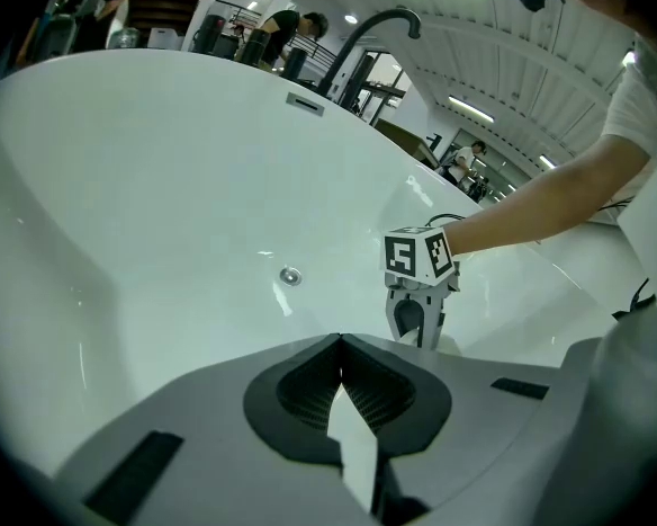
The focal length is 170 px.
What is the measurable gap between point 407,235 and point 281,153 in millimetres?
364

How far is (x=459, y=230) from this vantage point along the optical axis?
0.23 m

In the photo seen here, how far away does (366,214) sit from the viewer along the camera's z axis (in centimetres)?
78.0

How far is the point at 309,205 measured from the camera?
0.54 meters

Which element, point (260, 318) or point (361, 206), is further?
point (361, 206)

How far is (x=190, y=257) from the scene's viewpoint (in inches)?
14.01

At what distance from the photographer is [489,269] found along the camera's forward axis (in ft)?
2.03

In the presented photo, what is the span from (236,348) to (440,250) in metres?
0.41

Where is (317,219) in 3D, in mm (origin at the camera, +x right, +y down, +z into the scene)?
(-39, -156, 592)

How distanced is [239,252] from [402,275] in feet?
1.36

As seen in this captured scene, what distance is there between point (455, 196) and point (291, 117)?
793mm

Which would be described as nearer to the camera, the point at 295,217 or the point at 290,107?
the point at 290,107

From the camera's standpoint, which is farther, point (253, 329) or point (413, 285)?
point (253, 329)

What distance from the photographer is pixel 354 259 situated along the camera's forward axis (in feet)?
2.29

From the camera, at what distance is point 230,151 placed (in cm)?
29.7

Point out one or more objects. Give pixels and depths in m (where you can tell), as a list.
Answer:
- drain (289, 274): 0.504 m
- dark curved faucet (370, 23)

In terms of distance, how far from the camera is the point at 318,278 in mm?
545

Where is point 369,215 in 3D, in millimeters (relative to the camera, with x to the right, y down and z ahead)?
(203, -234, 807)
